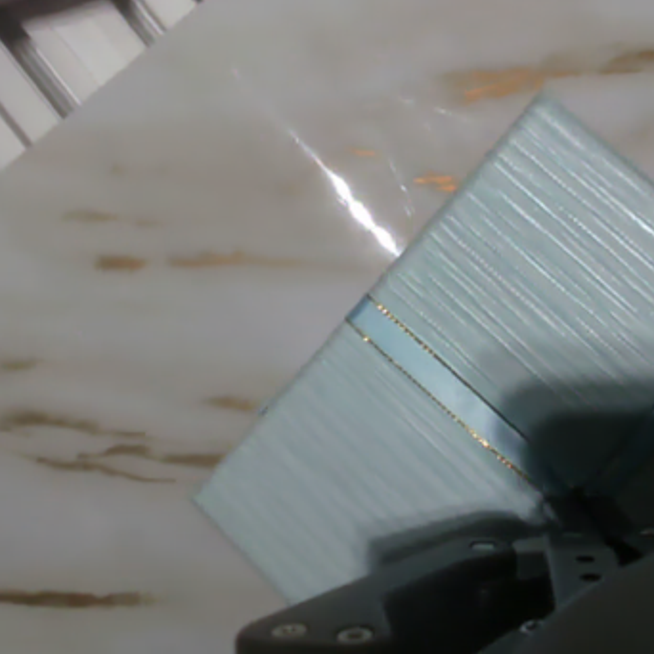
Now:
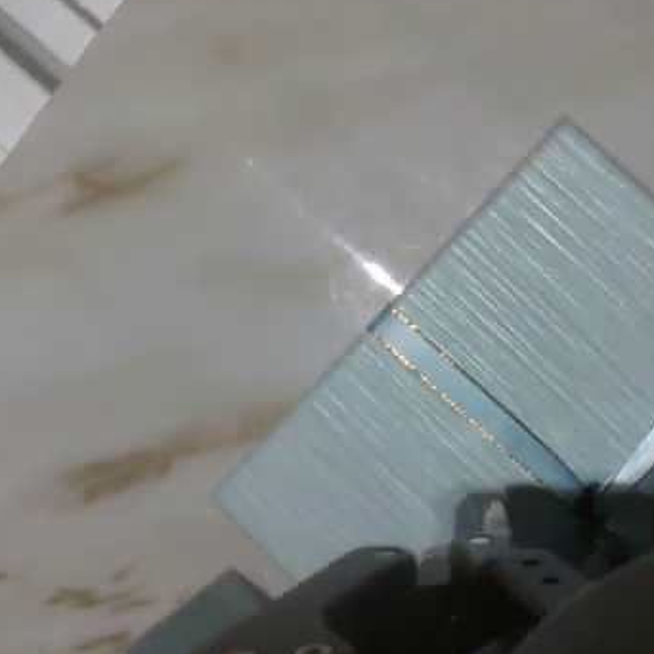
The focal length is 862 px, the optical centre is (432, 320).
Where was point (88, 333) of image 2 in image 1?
[433, 40]
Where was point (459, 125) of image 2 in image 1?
out of view
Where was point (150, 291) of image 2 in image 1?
[494, 2]
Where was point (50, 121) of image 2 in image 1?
out of view
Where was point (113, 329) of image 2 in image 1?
[458, 37]
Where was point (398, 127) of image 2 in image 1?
out of view
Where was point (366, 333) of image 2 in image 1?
moved
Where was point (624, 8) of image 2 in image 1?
out of view
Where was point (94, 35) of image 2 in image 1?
out of view
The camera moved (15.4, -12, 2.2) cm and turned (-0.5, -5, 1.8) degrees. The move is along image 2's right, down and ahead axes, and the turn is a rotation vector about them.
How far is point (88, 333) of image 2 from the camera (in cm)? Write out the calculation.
Match in image 1: (433, 40)
Lens distortion: small
With the camera's turn undone = (433, 40) rotated by (0.5, 5, -1.8) degrees = (500, 30)
Shift in x = 500 - 88 = 412 px
Pixels from centre = 500 - 432 = 68 px
Depth = (focal length * move right - pixels from centre * move ahead) / shift = (862 * 15.4 - 68 * 2.2) / 412 = (13274.8 - 149.6) / 412 = 13125.2 / 412 = 31.9 cm
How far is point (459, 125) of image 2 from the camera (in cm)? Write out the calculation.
Match in image 1: out of view, so can't triangulate
Depth by eye: about 30.3 cm
